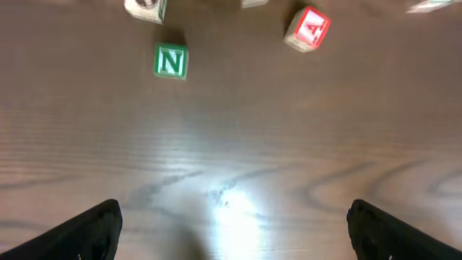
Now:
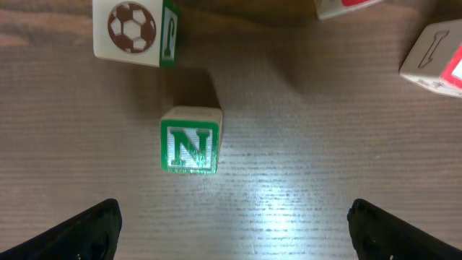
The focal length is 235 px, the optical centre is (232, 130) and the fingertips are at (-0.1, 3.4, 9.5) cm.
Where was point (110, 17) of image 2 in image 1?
out of view
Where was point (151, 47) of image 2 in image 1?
[155, 3]
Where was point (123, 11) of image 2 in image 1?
out of view
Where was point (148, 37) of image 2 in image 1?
out of view
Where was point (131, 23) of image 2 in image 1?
out of view
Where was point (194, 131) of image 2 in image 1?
[174, 52]
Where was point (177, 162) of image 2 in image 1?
[163, 69]
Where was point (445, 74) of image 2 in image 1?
[295, 31]
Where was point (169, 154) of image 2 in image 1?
[159, 64]
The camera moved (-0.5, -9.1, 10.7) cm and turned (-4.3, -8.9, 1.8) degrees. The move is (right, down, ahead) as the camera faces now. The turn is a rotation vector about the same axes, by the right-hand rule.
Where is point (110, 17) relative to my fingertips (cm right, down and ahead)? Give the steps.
In image 1: out of view, so can't triangulate
Depth by eye ≈ 10.1 cm
Right of the camera = (x − centre x) × depth ÷ focal length = (110 − 232) × 10.1 ÷ 235 = -5.2 cm
Down from the camera = (y − centre y) × depth ÷ focal length = (17 − 130) × 10.1 ÷ 235 = -4.9 cm
Offset = (right, down, depth) − fingertips = (-5.2, -4.9, 10.1) − (-0.1, 3.4, 9.5) = (-5.1, -8.3, 0.6) cm
Between the fingers? no
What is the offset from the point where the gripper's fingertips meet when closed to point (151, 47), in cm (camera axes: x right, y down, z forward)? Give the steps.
In image 1: (155, 3)
Lens distortion: small
With the camera's turn undone = (155, 3) rotated by (4.3, 8.9, -1.8) degrees = (187, -13)
Disparity in y = -13 − 47 = -60 px
Pixels from centre = -13 − 130 = -143 px
Depth = (focal length × move down − pixels from centre × move ahead) ÷ disparity = (235 × (-9.1) − (-143) × 10.7) ÷ (-60) = (-2138.5 − (-1530.1)) ÷ (-60) = -608.4 ÷ (-60) = 10.1 cm
Right of the camera = (x − centre x) × depth ÷ focal length = (151 − 232) × 10.1 ÷ 235 = -3.5 cm
Down from the camera = (y − centre y) × depth ÷ focal length = (47 − 130) × 10.1 ÷ 235 = -3.6 cm
Offset = (right, down, depth) − fingertips = (-3.5, -3.6, 10.1) − (-0.1, 3.4, 9.5) = (-3.4, -7.0, 0.6) cm
Between the fingers? no
